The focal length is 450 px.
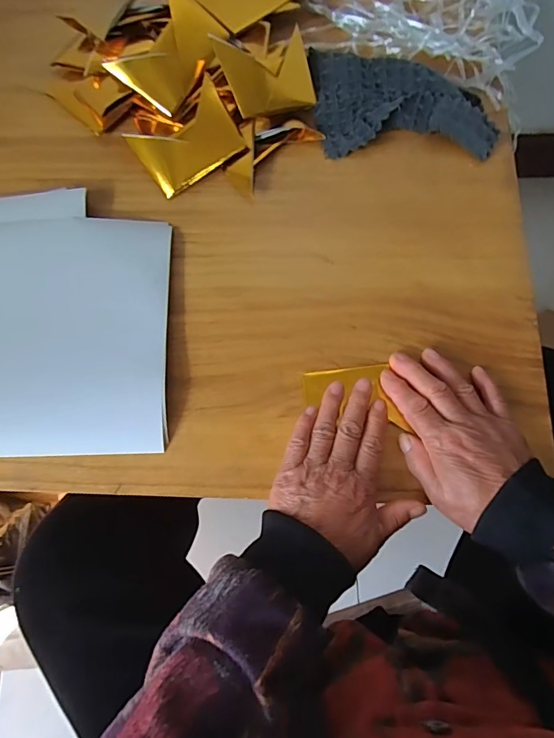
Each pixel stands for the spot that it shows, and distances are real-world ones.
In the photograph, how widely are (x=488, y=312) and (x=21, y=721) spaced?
93.2 centimetres

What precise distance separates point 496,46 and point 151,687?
0.639 metres

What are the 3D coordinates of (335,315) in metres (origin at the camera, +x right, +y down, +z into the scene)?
(0.052, -0.048, 0.401)

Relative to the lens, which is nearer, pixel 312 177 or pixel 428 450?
pixel 428 450

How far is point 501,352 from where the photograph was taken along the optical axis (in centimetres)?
38.4

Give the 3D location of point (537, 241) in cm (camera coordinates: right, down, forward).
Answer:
(62.4, -30.7, 107.0)

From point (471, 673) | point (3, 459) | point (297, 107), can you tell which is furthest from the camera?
point (297, 107)

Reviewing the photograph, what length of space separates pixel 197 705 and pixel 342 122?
0.492 meters

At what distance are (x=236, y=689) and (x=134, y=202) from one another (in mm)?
410

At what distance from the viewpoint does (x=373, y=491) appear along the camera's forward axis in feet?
1.120

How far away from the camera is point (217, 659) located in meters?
0.262

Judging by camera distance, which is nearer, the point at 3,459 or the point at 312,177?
the point at 3,459

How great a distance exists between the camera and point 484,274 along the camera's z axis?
15.69 inches

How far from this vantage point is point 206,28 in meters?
0.423

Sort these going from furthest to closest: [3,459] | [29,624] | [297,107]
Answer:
[297,107] > [29,624] > [3,459]

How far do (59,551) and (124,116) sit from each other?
1.476ft

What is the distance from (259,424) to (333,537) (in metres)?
0.110

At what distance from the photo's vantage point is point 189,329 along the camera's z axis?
400 mm

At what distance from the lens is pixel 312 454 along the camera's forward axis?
1.136 feet

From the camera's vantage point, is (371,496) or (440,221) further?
(440,221)

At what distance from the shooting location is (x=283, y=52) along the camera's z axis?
43.7 centimetres

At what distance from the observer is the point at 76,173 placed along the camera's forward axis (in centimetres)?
45.4

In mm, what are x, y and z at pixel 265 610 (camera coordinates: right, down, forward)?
(-7, 144, 266)
